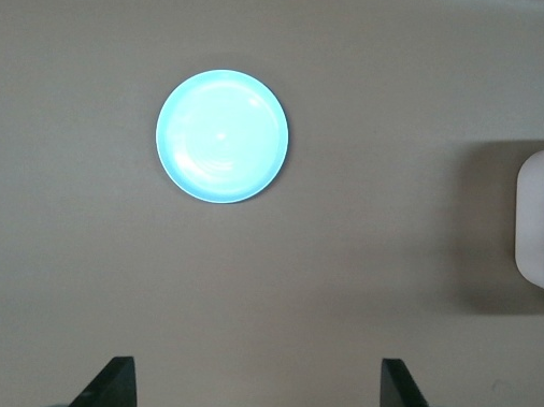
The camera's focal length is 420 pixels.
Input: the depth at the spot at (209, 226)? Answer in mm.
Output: 612
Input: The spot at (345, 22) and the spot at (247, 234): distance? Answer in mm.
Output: 336
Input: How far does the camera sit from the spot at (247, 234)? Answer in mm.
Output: 610
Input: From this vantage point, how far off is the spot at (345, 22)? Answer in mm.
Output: 604
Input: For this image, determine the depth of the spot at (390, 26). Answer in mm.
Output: 602
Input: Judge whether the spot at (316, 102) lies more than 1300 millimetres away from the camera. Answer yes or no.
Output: no
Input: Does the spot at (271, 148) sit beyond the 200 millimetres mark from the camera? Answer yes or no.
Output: yes
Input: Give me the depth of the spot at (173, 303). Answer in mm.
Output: 614
